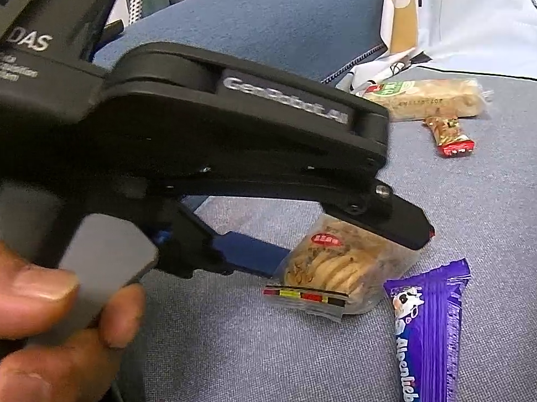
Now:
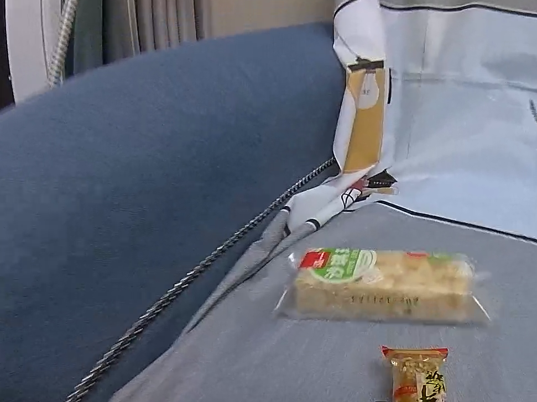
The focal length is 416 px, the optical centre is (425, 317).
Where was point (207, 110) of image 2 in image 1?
[296, 19]
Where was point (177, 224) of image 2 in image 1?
hidden
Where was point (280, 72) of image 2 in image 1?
out of view
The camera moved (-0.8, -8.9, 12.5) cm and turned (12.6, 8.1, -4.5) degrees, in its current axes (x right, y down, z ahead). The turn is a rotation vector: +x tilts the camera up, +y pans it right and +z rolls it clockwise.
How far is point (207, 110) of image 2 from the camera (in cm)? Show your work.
Match in image 1: (296, 19)
Lens distortion: too large to triangulate
Depth ~ 21.3 cm
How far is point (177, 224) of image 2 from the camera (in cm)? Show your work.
Match in image 1: hidden, so can't triangulate
Depth ~ 22.0 cm
